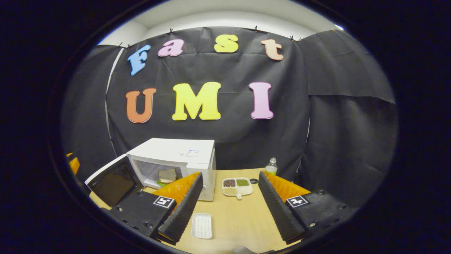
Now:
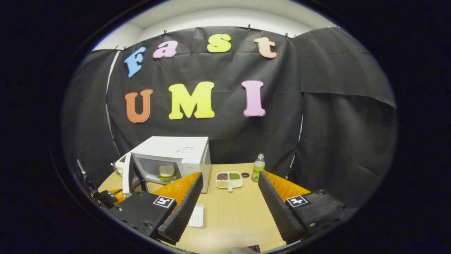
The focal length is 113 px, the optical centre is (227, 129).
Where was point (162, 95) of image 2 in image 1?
[166, 95]
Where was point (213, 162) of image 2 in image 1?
[218, 167]
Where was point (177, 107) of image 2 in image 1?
[181, 108]
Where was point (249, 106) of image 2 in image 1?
[256, 108]
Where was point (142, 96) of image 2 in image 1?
[145, 95]
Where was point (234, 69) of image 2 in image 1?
[241, 70]
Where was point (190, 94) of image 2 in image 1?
[195, 94]
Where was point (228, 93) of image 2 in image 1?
[235, 94]
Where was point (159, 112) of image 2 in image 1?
[162, 112]
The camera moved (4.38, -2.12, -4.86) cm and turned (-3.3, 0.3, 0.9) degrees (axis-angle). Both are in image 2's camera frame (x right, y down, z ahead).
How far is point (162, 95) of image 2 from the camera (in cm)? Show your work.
Same point in image 1: (166, 95)
Lens distortion: too large to triangulate
Estimated depth ~ 75.7 cm
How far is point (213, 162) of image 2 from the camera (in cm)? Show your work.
Same point in image 1: (218, 167)
Lens distortion: too large to triangulate
Estimated depth ~ 92.6 cm
